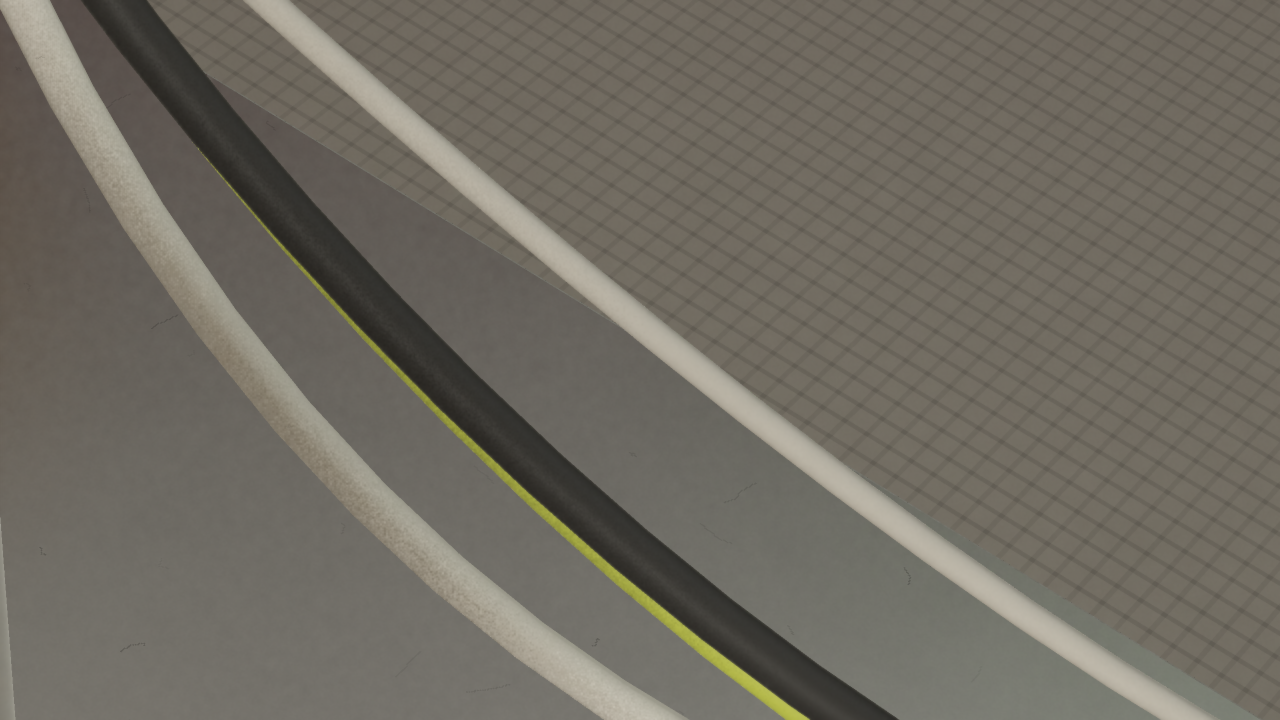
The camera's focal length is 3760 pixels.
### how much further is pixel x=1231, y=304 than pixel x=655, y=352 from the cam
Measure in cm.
155.8 cm

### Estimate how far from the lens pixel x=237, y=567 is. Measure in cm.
92.7 cm

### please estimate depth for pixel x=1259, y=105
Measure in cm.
224.1 cm

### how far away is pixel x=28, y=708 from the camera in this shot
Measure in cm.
89.3 cm

